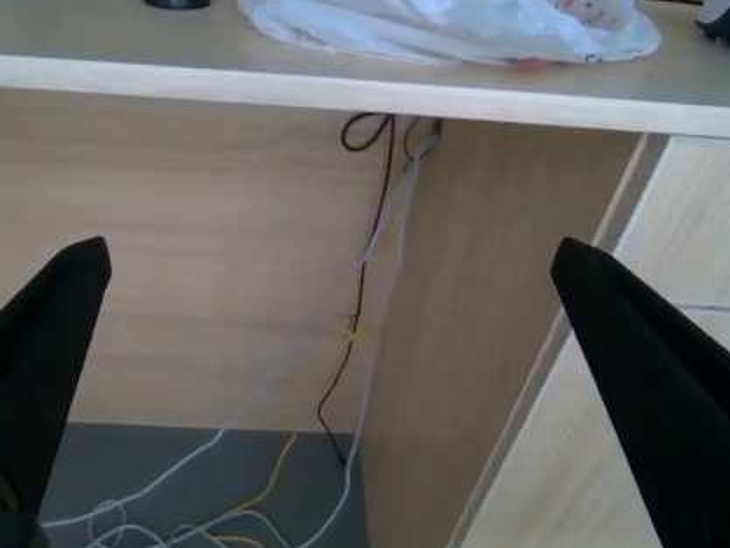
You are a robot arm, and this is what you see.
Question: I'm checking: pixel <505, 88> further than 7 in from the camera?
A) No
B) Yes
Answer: B) Yes

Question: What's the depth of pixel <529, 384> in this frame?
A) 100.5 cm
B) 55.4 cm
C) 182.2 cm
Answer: B) 55.4 cm

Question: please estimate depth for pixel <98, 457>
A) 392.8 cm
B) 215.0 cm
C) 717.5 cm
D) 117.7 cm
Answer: D) 117.7 cm

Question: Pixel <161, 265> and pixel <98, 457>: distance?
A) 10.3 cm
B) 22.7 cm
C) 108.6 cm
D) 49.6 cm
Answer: D) 49.6 cm

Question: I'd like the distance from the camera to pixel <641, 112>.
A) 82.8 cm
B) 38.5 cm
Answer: B) 38.5 cm

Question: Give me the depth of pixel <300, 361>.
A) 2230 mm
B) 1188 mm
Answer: B) 1188 mm

